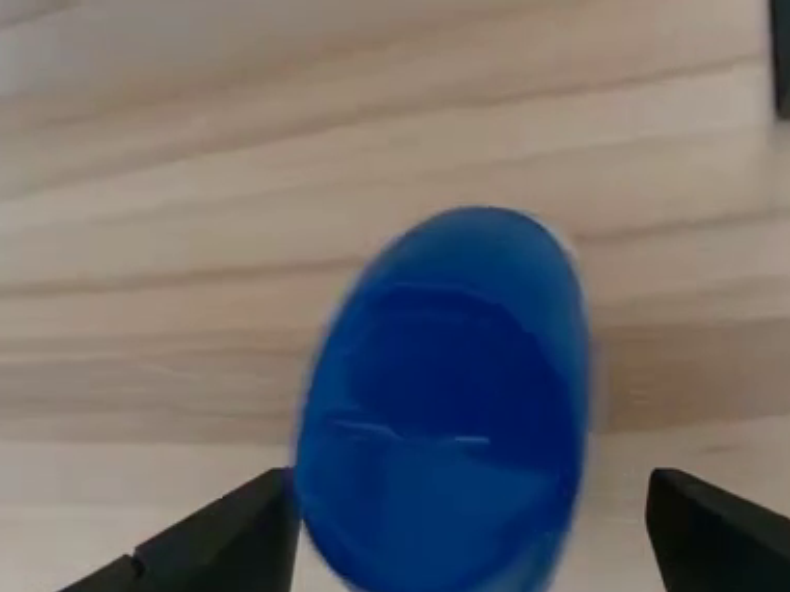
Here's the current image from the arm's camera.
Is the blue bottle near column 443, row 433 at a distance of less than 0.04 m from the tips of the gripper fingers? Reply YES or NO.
YES
